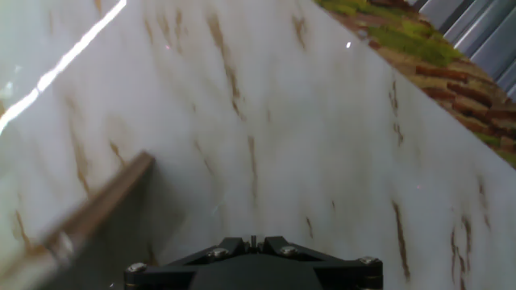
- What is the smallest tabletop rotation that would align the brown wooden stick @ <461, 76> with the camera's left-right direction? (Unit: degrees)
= 11
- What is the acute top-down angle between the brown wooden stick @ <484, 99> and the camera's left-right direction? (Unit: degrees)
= 25
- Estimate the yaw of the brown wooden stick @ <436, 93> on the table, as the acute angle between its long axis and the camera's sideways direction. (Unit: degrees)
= 9
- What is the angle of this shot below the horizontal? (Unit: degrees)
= 87
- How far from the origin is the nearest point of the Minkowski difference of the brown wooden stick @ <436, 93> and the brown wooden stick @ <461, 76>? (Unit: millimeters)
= 12
